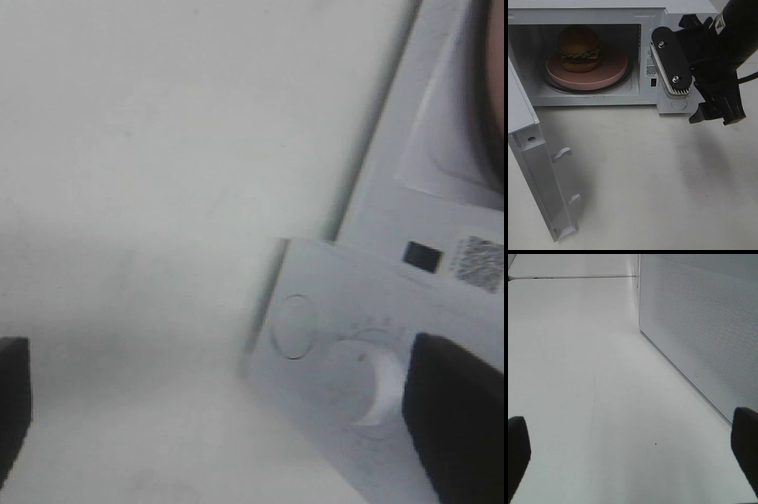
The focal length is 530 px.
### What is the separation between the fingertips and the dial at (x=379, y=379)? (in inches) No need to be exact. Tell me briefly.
About 5 inches.

